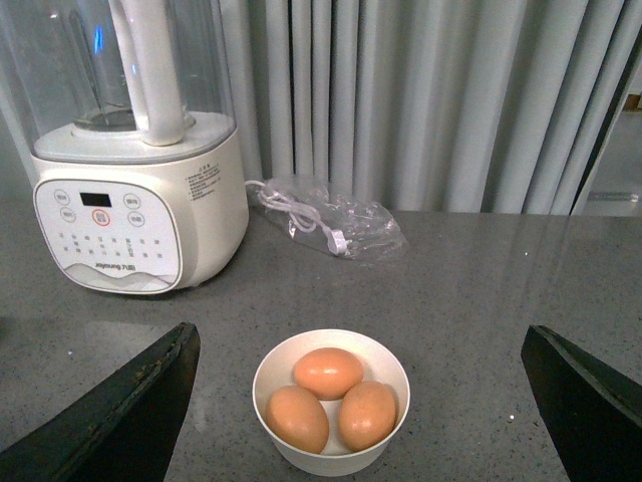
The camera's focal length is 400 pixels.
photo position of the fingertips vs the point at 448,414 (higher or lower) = Higher.
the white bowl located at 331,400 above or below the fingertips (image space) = Below.
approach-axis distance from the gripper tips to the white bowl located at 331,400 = 141 millimeters.
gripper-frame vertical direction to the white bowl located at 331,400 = Down.
